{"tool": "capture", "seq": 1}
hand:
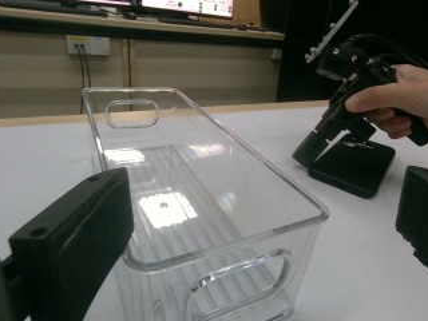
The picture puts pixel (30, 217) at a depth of 24.1 centimetres.
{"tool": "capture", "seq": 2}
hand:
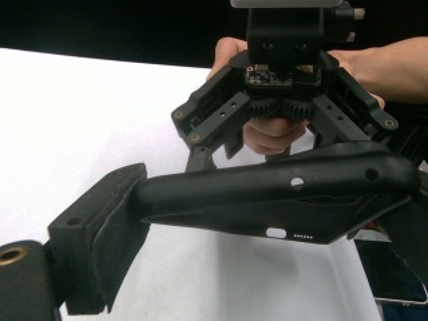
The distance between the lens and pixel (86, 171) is 29.2 centimetres.
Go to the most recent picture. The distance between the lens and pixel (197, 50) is 89.6 centimetres.
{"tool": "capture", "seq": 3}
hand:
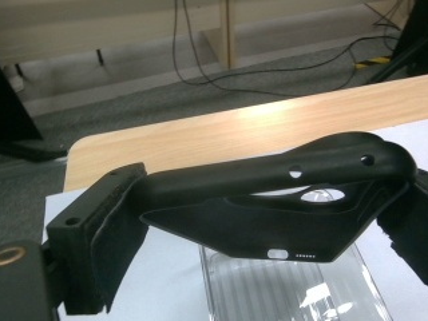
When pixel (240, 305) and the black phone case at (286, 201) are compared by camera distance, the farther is pixel (240, 305).
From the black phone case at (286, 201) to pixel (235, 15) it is 145.7 centimetres.
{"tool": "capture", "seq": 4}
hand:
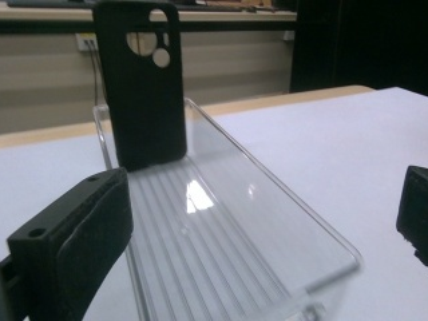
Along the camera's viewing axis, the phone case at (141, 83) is 29.1 centimetres out.
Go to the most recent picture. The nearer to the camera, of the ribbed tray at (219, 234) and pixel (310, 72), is the ribbed tray at (219, 234).
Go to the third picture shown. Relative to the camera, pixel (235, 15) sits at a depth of 136.9 centimetres.
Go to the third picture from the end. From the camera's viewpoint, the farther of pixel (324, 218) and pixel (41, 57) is pixel (41, 57).
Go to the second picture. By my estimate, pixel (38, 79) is 43.0 centimetres from the camera.
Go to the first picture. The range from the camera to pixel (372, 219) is 26.4 centimetres.
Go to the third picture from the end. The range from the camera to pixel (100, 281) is 7.2 centimetres.
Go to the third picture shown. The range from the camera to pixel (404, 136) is 33.1 centimetres.
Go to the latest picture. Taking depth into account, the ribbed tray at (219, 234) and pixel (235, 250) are 2.2 centimetres apart.
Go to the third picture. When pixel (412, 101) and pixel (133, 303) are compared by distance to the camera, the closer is pixel (133, 303).
